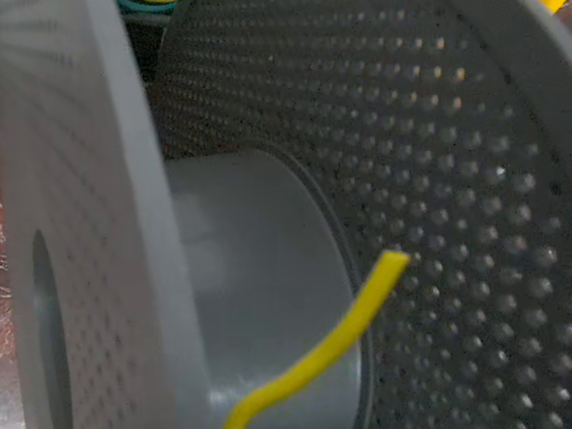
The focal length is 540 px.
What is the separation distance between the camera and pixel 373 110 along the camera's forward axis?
116 millimetres

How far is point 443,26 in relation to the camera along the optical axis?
0.103 m

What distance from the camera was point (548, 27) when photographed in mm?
92

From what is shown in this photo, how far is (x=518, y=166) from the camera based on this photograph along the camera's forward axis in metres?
0.096

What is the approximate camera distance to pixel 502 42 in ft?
0.314

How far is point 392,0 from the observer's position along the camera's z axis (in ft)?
0.360

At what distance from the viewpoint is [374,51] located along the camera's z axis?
4.48 inches
